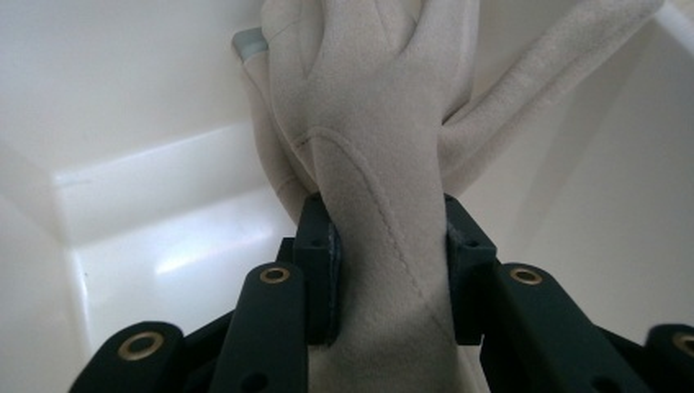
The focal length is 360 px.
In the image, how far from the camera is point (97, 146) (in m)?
0.21

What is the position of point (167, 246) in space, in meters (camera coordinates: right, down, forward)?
(-0.103, 0.028, 0.202)

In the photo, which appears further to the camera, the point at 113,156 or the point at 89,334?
the point at 113,156

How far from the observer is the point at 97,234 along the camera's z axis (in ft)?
0.66

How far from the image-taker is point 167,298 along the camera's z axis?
0.631 feet

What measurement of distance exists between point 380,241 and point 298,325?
29 mm

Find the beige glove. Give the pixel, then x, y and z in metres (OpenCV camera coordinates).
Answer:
[385, 148], at (0.009, -0.012, 0.085)

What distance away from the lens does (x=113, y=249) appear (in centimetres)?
19.8

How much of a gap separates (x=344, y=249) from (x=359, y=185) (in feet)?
0.05

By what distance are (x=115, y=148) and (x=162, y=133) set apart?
0.03 m

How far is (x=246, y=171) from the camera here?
224mm

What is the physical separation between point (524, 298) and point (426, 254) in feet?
0.07

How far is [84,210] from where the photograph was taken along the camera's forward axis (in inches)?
8.02

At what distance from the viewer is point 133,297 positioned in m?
0.19

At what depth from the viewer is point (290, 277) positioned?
0.07 m

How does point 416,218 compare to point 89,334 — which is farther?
point 89,334

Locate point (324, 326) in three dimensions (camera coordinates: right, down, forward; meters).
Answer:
(-0.005, 0.028, 0.077)
